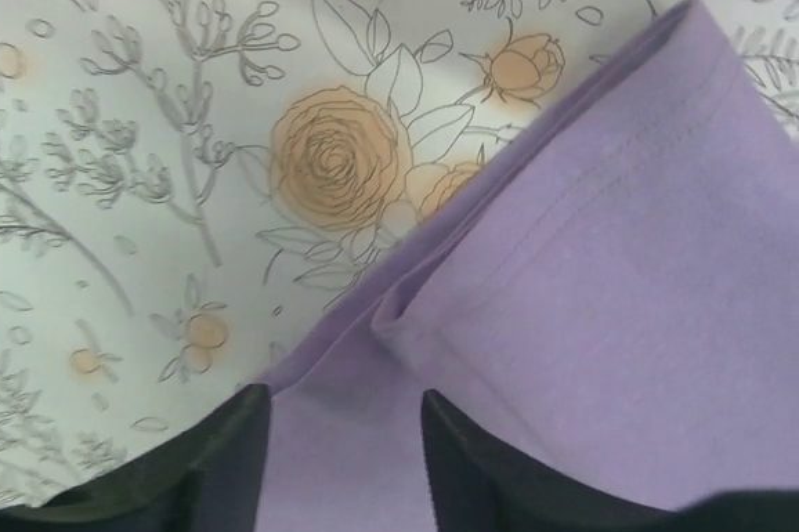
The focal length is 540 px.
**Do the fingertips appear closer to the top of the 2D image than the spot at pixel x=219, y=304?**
no

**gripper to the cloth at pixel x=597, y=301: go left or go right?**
right

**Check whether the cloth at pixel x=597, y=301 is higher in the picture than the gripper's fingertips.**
yes

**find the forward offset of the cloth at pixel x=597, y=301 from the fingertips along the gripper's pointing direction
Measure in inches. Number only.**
1.1

